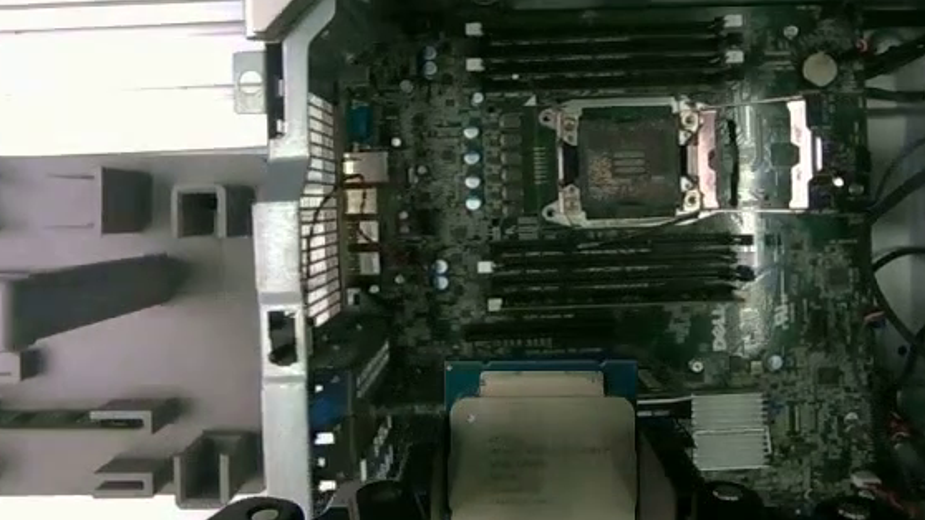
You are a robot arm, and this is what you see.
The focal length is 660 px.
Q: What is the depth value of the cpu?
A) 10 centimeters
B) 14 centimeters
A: B
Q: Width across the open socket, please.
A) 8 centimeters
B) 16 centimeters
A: A
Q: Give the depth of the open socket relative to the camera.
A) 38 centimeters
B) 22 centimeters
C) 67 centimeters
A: A
